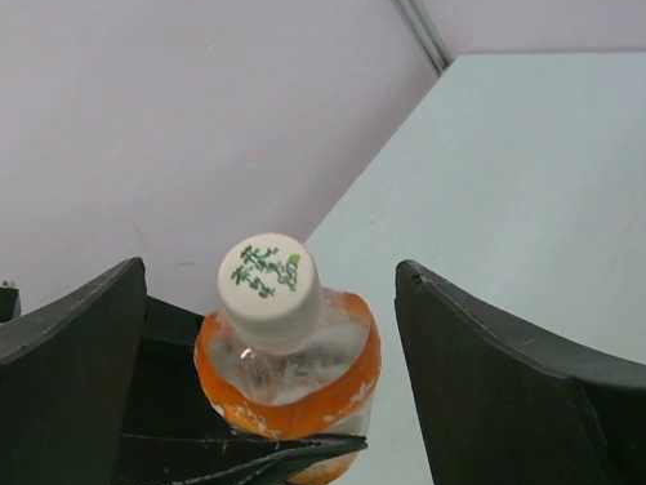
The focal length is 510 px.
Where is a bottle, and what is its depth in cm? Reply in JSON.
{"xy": [288, 359], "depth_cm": 15.9}
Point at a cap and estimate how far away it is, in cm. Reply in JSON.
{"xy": [268, 275], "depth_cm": 14.5}
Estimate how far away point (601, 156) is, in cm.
60.4
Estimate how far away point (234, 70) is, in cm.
79.9
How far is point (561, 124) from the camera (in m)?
0.674
